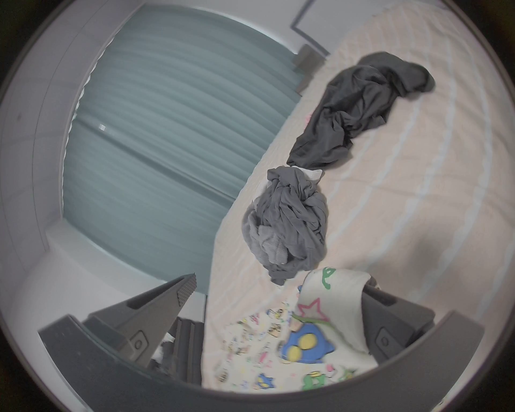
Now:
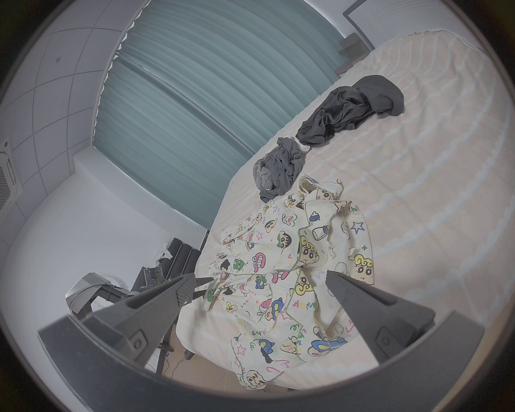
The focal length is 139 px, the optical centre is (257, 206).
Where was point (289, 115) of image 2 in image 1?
[262, 147]
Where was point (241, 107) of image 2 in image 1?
[207, 152]
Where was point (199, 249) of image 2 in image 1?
[201, 322]
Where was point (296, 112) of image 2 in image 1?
[268, 143]
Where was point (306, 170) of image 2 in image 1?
[338, 210]
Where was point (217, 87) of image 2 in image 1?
[177, 136]
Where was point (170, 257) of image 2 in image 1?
[172, 339]
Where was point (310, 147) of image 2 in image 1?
[322, 171]
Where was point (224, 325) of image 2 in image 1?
out of view
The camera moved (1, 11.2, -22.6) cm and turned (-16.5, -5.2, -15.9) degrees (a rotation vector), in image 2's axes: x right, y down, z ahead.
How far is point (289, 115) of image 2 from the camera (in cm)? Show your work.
Same point in image 1: (262, 147)
Lens distortion: too large to triangulate
Depth ≈ 129.1 cm
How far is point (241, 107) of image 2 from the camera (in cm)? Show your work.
Same point in image 1: (207, 152)
Lens distortion: too large to triangulate
Depth ≈ 126.9 cm
